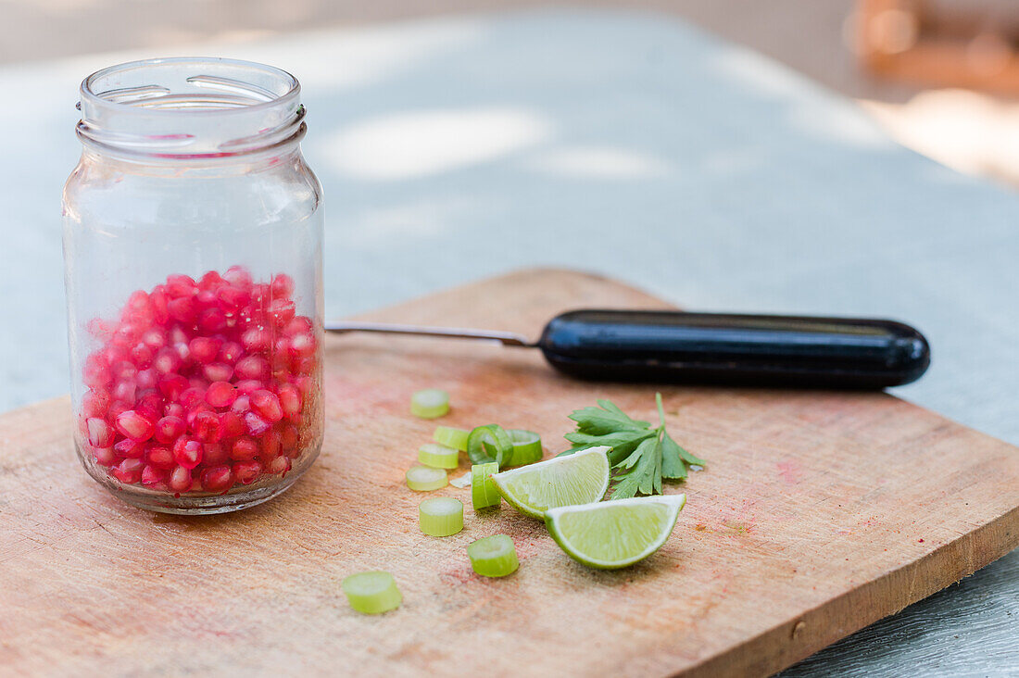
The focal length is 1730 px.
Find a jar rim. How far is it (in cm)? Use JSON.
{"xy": [186, 110], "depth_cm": 49.4}
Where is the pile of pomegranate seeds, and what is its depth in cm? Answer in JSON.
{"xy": [202, 384], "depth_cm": 51.6}
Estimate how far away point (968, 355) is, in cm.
70.3
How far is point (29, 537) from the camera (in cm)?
51.8
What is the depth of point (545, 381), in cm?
62.7
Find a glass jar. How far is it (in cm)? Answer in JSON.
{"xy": [194, 285], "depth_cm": 52.1}
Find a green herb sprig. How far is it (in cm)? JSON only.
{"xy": [631, 448], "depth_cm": 55.9}
